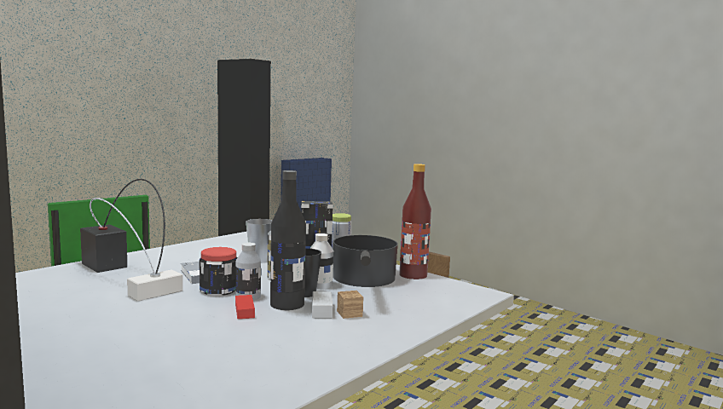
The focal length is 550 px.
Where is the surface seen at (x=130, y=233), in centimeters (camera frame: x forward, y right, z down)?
(254.1, -106.2, 13.5)

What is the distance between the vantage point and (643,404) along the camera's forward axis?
8.322 ft

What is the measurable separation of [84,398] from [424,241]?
0.875 meters

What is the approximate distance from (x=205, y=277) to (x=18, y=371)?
2.529ft

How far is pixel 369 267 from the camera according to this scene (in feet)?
4.517

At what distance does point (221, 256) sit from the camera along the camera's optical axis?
1.267 m

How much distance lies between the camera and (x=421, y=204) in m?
1.439

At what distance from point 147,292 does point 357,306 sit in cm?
47.4

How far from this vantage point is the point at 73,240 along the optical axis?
2.372 meters

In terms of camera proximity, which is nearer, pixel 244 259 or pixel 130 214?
pixel 244 259

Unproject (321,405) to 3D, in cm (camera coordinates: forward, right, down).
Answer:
(86.1, -6.2, 31.2)

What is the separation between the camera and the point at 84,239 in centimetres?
145.1

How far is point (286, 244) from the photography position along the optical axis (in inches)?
46.56

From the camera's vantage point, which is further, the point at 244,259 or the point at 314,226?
the point at 314,226

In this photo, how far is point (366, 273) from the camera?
1.380m

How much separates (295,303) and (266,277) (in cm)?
24.5

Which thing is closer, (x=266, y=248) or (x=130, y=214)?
(x=266, y=248)
